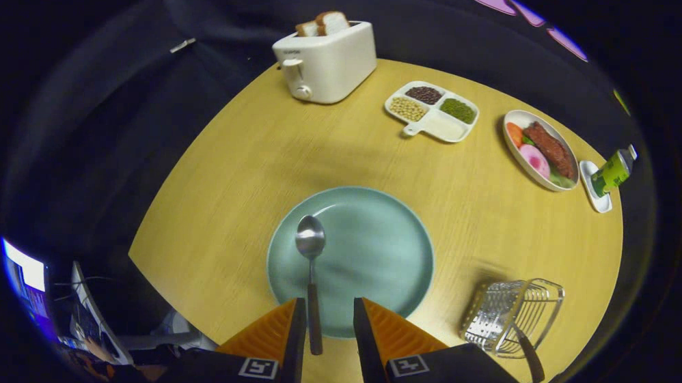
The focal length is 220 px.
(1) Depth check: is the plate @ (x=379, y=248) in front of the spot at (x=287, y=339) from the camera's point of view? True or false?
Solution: False.
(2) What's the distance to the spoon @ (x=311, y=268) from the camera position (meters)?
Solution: About 0.262 m from the camera.
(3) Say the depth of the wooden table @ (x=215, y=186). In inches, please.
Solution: I'd say 14.5 in.
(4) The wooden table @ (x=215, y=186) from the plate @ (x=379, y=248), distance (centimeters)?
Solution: Roughly 31.1 cm.
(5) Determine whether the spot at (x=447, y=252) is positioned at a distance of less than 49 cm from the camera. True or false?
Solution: True.
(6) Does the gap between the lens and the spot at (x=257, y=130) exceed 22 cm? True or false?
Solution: True.
